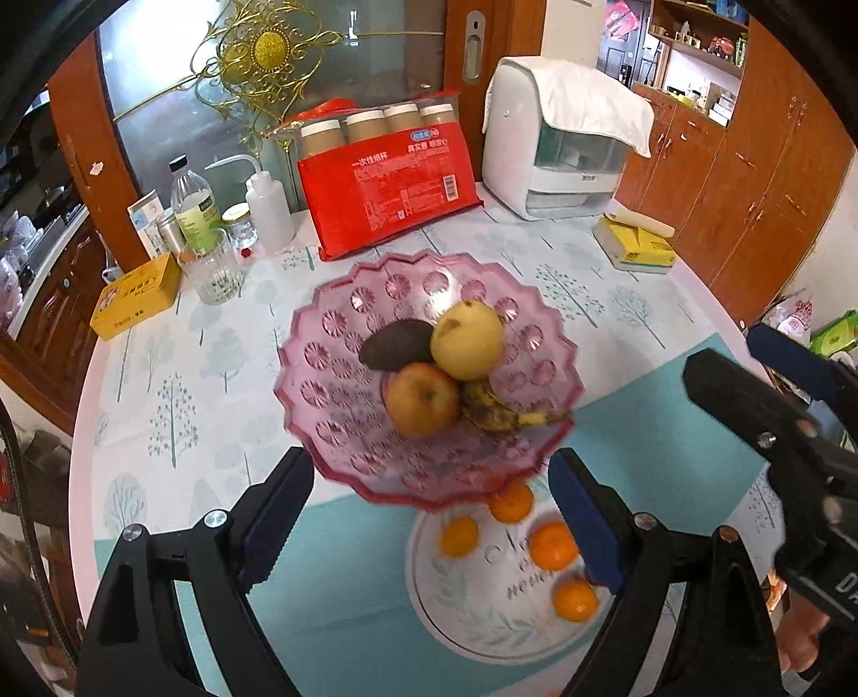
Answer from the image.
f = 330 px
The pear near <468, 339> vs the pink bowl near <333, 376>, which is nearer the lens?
I'd say the pear.

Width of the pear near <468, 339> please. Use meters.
It's about 0.066 meters across.

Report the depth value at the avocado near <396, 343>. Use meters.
The camera is 0.311 meters from the avocado near <396, 343>.

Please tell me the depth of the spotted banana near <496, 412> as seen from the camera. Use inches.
Around 10.9 inches.

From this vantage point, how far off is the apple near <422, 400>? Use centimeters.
I'd say 27.5 centimeters.

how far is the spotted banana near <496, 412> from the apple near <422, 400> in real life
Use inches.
Straight line: 2.5 inches.

